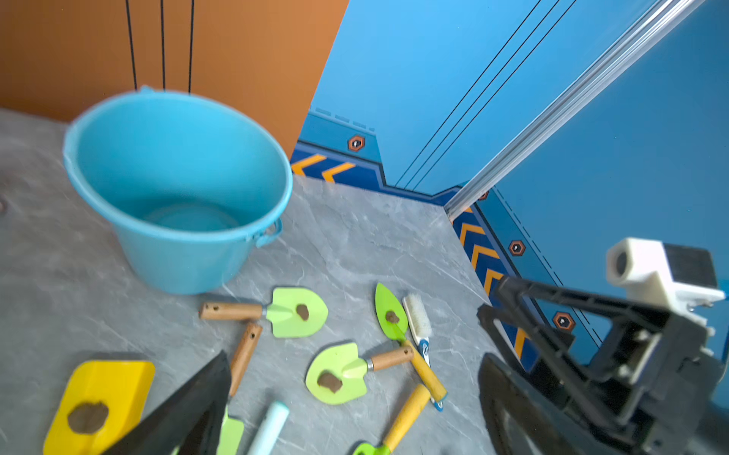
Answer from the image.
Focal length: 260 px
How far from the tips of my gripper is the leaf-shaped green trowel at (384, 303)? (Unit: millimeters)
435 mm.

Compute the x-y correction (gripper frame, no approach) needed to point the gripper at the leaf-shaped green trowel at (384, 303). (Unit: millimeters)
Right: 57 mm; down: 278 mm.

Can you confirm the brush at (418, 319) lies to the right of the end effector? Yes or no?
Yes.

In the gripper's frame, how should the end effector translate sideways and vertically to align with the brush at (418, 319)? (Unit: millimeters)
Right: 124 mm; down: 297 mm.

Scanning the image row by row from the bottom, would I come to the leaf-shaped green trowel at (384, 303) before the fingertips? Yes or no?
No.

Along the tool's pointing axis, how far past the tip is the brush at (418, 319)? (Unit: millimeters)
306 mm.

